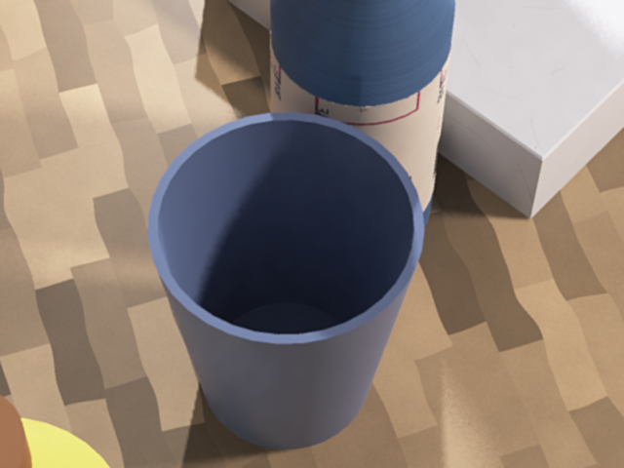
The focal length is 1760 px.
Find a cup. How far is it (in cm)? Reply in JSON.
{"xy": [286, 266], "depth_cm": 60.2}
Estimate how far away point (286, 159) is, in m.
0.561
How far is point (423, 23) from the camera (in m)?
0.537
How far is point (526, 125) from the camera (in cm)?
61.8
